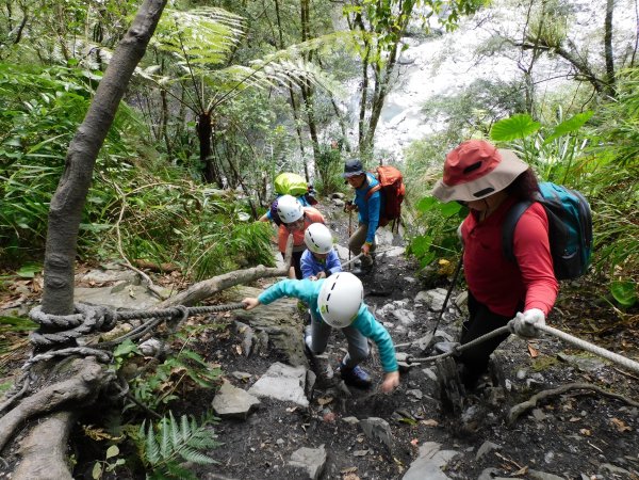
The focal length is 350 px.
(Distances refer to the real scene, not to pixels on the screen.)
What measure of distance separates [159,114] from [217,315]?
680 cm

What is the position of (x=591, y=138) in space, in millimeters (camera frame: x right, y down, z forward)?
(3176, -1187, 4137)

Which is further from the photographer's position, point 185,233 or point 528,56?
point 528,56

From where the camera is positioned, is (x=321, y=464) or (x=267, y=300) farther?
(x=267, y=300)

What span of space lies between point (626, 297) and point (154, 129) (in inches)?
285

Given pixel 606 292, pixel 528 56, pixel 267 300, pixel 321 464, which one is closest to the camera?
pixel 321 464

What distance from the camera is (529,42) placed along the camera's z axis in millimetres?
8445

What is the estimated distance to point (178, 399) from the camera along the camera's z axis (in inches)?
79.5

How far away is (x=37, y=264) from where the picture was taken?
2777 millimetres

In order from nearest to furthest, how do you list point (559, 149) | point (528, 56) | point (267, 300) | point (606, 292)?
point (267, 300) → point (606, 292) → point (559, 149) → point (528, 56)

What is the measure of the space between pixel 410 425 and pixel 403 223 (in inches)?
198

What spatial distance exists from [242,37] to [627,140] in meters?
6.64

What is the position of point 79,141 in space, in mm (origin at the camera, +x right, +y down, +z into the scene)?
(-934, -383, 1378)

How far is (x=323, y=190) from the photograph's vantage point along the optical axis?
934 centimetres

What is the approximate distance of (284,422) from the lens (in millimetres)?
2180

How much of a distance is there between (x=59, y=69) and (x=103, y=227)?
1.75 m

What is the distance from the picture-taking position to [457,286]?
14.8 feet

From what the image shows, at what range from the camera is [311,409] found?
2.49m

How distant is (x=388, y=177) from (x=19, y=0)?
5776 millimetres

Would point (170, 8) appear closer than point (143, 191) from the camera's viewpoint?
No

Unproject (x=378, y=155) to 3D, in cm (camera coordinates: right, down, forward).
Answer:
(172, -247, 1032)

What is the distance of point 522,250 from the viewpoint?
181 centimetres

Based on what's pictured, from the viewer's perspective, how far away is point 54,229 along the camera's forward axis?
1455mm
